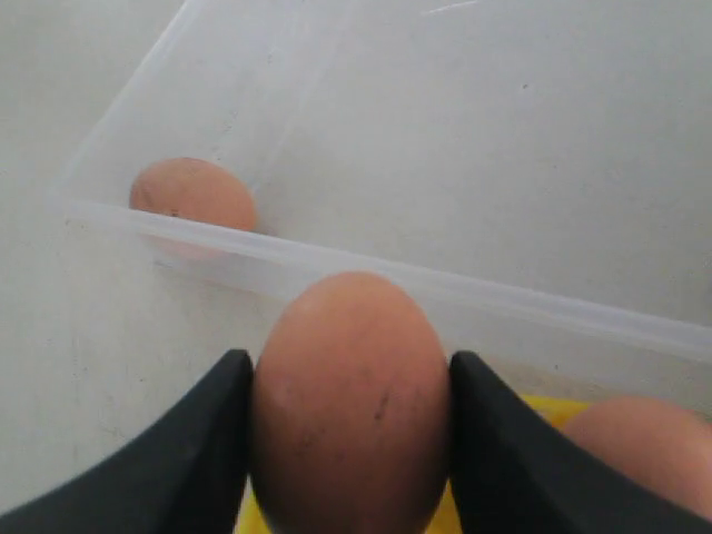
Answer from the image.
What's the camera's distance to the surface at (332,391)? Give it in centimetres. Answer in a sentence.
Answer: The surface at (332,391) is at a depth of 9.3 centimetres.
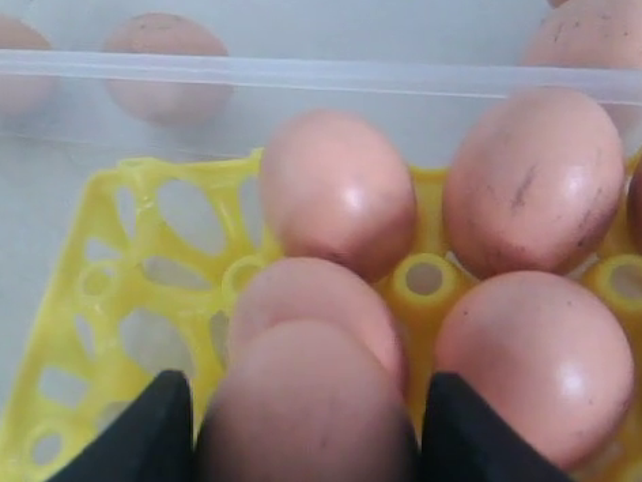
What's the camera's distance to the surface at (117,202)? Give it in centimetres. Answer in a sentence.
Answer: The surface at (117,202) is at a depth of 22.7 centimetres.
